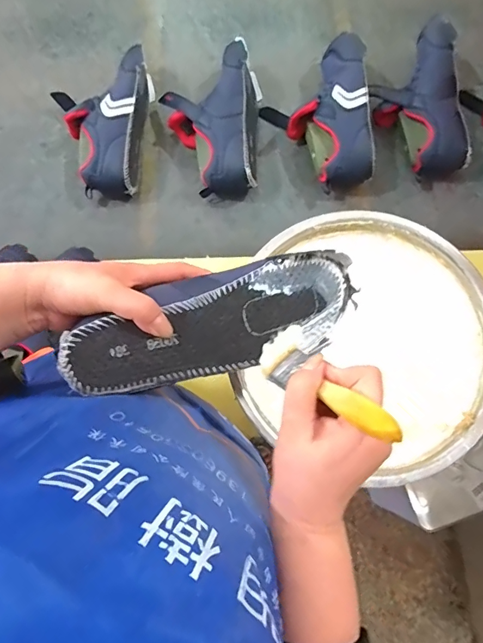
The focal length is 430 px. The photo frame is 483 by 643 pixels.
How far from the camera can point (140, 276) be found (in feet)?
1.247

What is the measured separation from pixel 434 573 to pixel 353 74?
1316 mm

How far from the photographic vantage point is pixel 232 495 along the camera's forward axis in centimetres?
29.7

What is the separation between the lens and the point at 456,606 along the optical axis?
1230 mm

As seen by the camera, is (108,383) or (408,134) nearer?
(108,383)

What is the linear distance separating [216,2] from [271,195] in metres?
0.416

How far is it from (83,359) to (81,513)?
0.506 feet

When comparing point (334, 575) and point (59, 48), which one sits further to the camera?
point (59, 48)

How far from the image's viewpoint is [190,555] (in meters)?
0.206

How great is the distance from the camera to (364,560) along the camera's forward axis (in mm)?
1263

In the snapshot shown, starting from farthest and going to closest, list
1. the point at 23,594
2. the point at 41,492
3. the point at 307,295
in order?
the point at 307,295 > the point at 41,492 > the point at 23,594

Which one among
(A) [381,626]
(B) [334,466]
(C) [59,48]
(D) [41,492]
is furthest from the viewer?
(A) [381,626]

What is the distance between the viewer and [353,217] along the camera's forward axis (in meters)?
0.577

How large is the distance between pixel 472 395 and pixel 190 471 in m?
0.404

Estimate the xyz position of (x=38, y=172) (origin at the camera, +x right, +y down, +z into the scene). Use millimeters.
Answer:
(-355, -261, 757)

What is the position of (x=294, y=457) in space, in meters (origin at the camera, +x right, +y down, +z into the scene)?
(0.037, 0.094, 0.296)

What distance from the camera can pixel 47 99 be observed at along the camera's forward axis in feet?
2.528

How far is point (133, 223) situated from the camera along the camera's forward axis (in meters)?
0.722

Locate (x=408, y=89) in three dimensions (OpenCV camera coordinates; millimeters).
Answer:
(283, -393, 744)

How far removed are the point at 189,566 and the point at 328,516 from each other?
12.5 centimetres

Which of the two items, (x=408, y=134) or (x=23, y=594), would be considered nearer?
(x=23, y=594)

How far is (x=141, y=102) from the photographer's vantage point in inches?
27.72

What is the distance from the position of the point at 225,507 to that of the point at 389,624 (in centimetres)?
129.1
